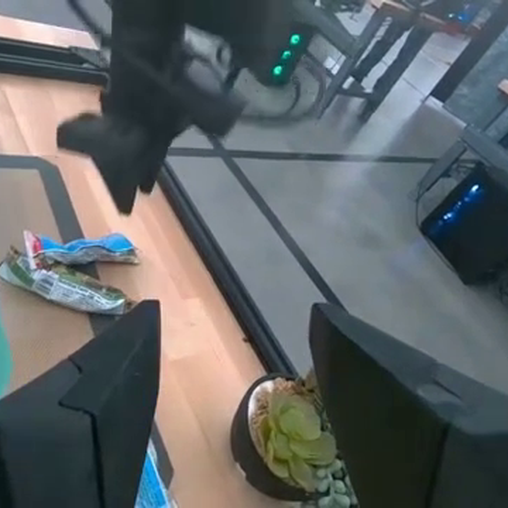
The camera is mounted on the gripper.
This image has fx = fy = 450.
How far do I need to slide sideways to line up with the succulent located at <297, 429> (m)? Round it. Best guess: 0.07 m to the right.
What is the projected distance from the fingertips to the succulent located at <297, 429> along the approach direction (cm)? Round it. 18 cm ahead.
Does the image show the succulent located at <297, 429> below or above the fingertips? In the image, the succulent located at <297, 429> is below the fingertips.
